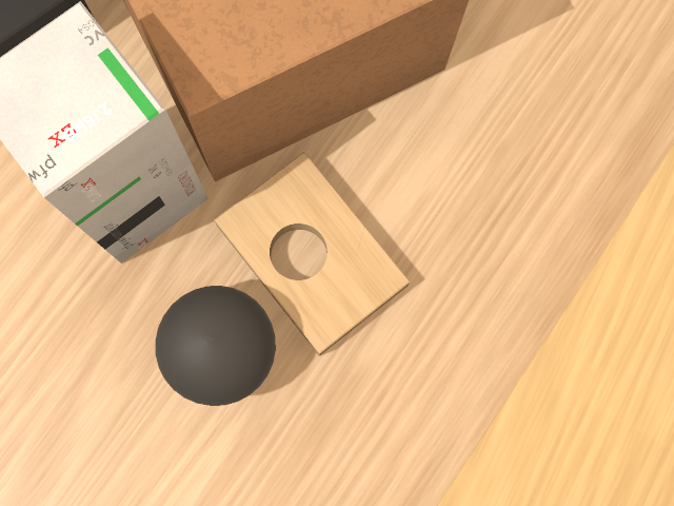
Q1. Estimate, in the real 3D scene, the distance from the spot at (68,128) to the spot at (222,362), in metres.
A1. 0.098

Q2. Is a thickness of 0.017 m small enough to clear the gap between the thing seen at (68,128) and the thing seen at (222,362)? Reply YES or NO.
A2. YES

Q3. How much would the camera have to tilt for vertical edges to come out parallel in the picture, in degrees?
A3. 79

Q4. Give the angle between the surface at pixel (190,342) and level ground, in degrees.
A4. 19

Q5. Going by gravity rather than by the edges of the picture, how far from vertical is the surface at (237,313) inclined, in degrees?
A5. 52

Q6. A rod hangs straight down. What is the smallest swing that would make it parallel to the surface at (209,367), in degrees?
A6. 66

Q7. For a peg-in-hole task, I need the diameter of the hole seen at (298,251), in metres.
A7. 0.022

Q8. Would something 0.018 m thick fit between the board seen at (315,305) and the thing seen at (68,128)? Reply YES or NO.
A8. NO

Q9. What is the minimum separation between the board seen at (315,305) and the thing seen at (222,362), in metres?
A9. 0.008

